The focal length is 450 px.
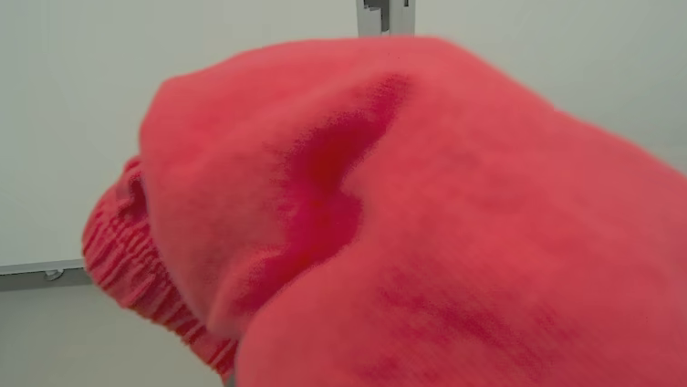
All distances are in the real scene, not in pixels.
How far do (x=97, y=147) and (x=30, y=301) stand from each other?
15.65 inches

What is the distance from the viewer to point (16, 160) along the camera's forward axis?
2.360 ft

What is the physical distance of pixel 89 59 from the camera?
0.647 metres

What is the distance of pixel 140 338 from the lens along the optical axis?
29.80 inches

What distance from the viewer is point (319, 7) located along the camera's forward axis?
0.635 m

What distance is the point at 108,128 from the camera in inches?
27.69

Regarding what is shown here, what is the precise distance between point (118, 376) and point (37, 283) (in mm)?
370

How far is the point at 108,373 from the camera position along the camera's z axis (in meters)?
0.698

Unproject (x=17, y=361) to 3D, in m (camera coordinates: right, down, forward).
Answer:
(-0.566, 0.293, 0.728)

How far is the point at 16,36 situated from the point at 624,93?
0.924 meters

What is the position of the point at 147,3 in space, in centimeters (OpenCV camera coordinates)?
(-27.5, -26.7, 61.5)

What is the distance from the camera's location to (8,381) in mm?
696

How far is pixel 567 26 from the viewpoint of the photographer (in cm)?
66.5

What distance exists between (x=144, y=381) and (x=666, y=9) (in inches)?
37.74

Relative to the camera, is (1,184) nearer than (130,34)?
No
